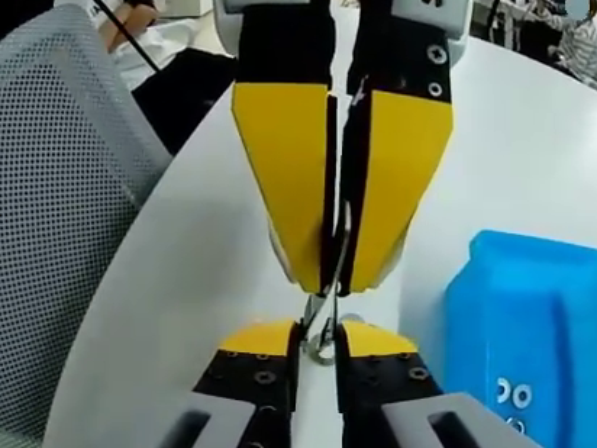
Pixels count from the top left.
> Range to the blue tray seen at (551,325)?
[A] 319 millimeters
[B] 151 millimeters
[B]
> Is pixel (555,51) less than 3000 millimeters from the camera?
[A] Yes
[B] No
[A]
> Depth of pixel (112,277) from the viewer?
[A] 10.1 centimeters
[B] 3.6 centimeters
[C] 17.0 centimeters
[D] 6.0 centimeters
[C]
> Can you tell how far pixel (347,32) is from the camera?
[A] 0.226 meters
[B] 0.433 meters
[B]
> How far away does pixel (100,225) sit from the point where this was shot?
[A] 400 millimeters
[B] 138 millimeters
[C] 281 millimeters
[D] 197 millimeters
[D]
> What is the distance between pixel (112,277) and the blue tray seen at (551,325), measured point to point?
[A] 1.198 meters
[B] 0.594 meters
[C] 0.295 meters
[C]
